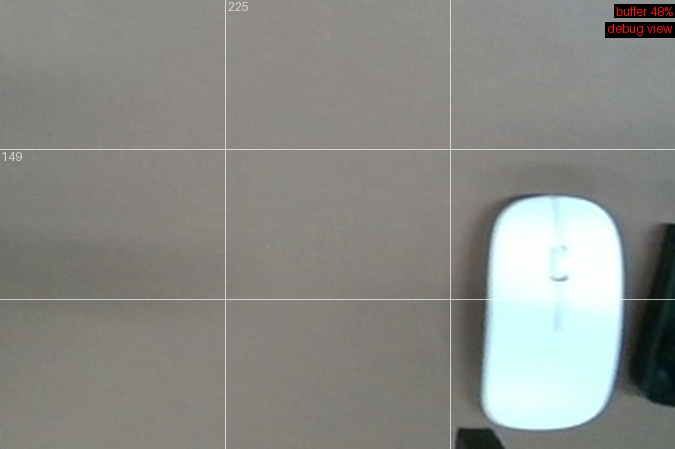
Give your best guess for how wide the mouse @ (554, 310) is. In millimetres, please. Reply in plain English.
My estimate is 60 mm.
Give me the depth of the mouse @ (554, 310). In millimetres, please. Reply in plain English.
Depth: 333 mm.
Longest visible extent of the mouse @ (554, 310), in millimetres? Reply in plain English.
Somewhere around 107 mm.
